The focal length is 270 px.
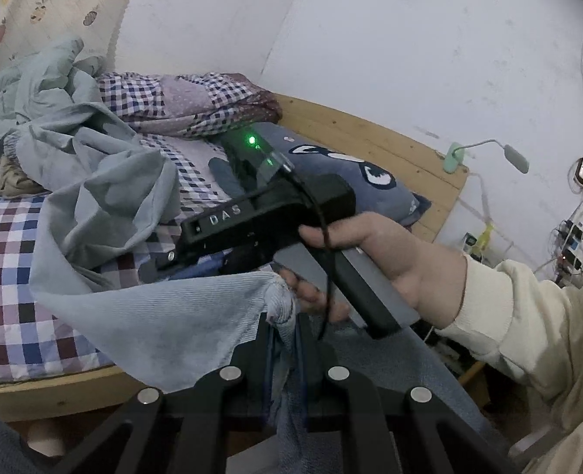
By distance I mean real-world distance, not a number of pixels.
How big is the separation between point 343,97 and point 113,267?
130.2 cm

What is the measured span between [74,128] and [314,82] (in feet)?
4.233

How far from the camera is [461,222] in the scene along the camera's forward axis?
2.933 feet

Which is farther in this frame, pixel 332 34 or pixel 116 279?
pixel 332 34

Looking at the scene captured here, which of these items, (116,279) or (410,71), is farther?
(410,71)

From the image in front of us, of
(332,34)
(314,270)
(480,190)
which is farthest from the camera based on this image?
(332,34)

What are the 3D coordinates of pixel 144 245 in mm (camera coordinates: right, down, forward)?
(-212, 10, 344)

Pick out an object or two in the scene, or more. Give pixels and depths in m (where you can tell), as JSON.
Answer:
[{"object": "checked quilt", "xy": [195, 103], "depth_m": 1.052}, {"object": "light blue-grey garment", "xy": [113, 194], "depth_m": 0.329}, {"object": "blue pillow", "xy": [356, 168], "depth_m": 0.841}, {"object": "wooden headboard", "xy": [373, 133], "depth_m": 1.094}, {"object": "lamp", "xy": [512, 157]}]

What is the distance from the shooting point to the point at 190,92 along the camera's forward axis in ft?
3.415

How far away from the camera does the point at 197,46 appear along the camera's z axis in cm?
124.9

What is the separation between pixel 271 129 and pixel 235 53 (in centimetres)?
74.6

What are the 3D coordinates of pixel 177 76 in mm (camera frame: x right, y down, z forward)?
(-611, -890, 1172)

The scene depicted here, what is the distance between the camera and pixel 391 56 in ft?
3.361

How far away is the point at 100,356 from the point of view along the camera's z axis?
0.760 ft

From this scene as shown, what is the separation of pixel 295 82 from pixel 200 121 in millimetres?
683

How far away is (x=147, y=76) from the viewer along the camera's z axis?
102.8cm

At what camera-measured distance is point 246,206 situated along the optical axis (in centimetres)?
19.3

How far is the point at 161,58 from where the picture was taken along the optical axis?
3.804 ft
